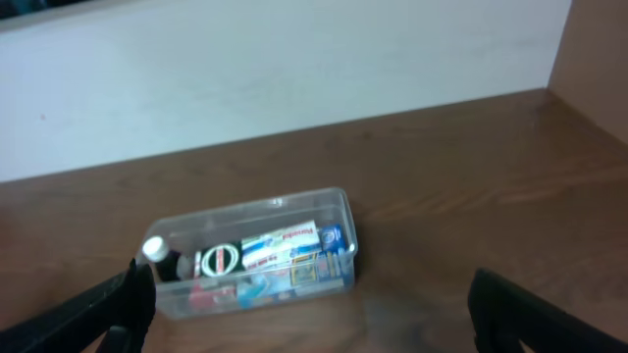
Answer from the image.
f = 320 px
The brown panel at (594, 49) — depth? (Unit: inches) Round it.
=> Approximately 24 in.
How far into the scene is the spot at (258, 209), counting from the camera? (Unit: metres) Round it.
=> I'd estimate 0.51 m.
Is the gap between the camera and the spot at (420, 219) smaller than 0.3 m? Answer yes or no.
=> no
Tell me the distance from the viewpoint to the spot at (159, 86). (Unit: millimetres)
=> Its depth is about 749 mm.
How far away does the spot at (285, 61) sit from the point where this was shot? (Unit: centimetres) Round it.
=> I'd estimate 71 cm.
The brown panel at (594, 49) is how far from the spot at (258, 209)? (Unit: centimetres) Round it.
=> Close to 71 cm.
